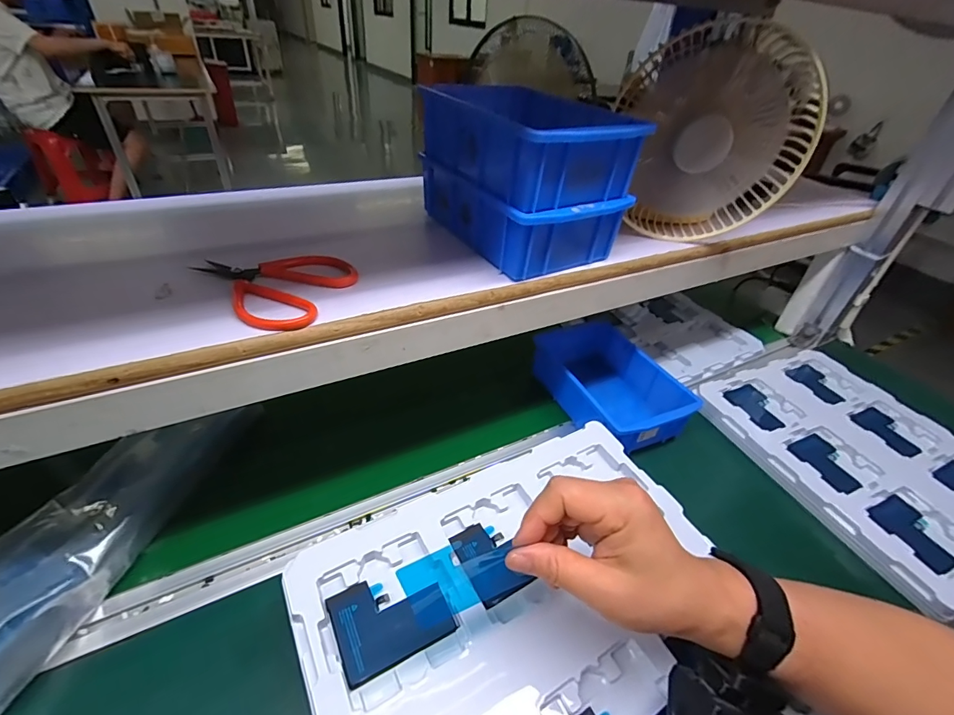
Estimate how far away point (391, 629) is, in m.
0.303
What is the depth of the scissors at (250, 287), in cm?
34.1
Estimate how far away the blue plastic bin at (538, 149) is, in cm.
40.2
